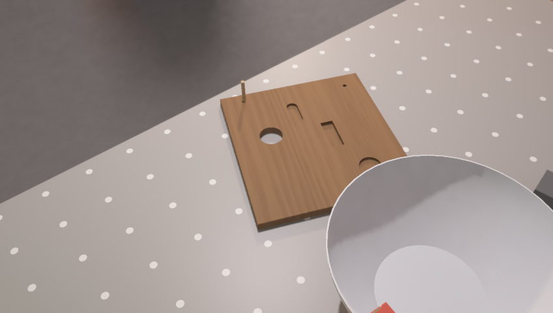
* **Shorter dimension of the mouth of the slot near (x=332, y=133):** 0.7 inches
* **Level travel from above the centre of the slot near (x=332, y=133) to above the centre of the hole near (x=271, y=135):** 3.1 inches
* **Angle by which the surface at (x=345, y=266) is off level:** 55°
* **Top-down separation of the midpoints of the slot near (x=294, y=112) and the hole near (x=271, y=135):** 2.1 inches
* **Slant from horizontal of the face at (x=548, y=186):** 0°
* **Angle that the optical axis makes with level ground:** 48°
